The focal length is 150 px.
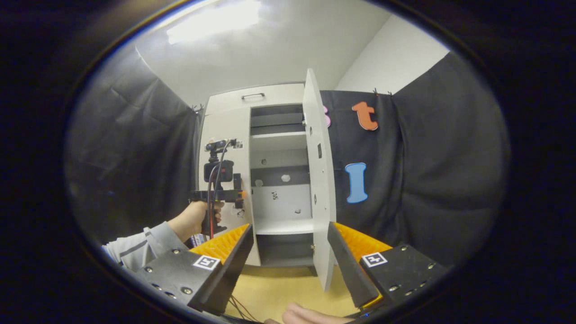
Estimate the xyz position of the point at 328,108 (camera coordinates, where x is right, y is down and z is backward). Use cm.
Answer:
(31.0, -51.3, -102.3)

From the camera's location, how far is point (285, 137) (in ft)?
2.11

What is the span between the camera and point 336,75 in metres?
2.00

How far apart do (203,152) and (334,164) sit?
0.79m

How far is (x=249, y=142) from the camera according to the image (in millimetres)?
542

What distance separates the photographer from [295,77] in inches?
79.65

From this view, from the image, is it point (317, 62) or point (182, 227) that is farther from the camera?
point (317, 62)

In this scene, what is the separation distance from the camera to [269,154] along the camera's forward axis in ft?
2.85

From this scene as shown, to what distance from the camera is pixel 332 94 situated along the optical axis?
1.05 meters

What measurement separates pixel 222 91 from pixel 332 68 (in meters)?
2.17

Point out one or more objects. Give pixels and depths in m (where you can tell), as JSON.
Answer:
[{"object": "cabinet", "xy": [252, 96], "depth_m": 0.607}, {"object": "grey sleeve", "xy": [135, 247]}, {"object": "yellowish wooden floor", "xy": [279, 288]}]

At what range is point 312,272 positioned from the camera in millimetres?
518

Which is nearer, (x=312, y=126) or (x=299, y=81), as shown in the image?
(x=312, y=126)

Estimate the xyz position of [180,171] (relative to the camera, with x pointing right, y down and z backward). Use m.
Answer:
(-0.771, 0.045, -0.809)

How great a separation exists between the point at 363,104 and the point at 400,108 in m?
0.37

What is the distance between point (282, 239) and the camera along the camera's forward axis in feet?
2.52

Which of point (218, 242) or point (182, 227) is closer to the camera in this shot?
point (218, 242)

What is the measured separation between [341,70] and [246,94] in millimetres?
2241
